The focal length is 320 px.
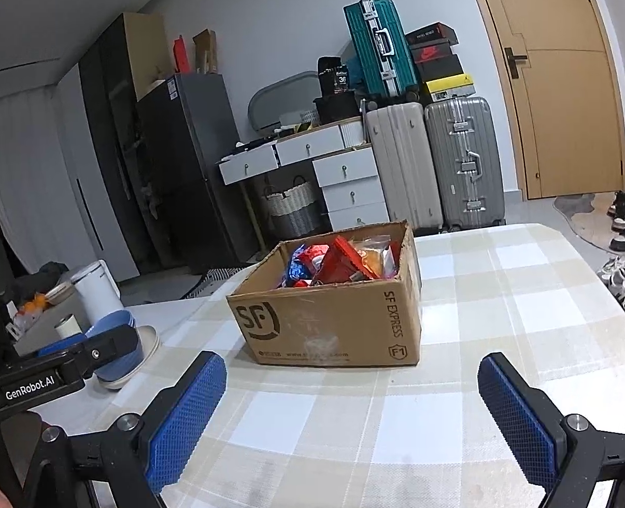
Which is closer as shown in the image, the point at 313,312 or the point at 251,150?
the point at 313,312

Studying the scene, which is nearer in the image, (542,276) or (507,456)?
(507,456)

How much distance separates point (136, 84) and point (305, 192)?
1775 mm

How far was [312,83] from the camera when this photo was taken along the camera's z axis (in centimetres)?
199.5

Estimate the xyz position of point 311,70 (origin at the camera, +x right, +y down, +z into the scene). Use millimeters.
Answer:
(-43, -1352, 2069)

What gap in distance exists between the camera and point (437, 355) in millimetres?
313

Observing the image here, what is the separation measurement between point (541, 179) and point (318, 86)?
173.1cm

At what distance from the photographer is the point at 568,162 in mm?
1687

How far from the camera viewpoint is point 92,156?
2.60 metres

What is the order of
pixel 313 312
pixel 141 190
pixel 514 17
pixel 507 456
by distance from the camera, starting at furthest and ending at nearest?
pixel 141 190
pixel 514 17
pixel 313 312
pixel 507 456

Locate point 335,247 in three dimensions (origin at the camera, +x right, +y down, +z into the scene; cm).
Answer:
(2.2, -0.7, 31.5)

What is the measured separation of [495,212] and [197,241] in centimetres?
215.1

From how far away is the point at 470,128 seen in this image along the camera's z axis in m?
1.44

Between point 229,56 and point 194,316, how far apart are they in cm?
243.6

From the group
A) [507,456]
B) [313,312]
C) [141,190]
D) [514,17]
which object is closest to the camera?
[507,456]

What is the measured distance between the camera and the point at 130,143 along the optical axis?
236.9cm

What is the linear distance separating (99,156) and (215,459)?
331.5 centimetres

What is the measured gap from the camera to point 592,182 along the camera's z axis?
1.66 meters

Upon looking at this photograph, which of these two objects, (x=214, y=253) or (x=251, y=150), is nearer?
(x=251, y=150)

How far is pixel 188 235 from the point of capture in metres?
2.47

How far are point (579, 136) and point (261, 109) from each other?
7.846ft

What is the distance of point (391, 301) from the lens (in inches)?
11.22

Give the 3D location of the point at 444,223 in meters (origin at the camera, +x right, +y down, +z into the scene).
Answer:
(0.772, -0.187, 1.750)
